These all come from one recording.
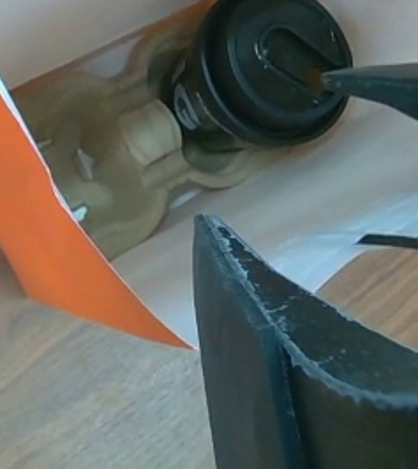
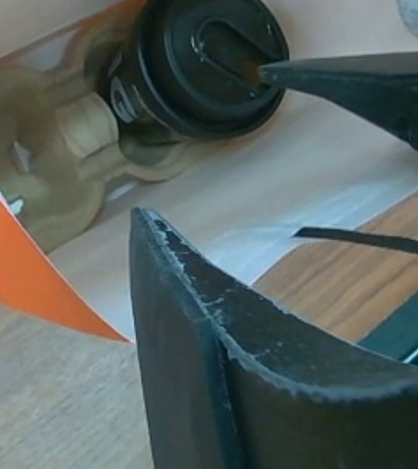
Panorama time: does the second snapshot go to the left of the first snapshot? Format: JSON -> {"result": "no"}
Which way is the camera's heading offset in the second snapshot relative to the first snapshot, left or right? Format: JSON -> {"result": "right"}
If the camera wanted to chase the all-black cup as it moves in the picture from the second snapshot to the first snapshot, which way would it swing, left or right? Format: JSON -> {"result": "right"}
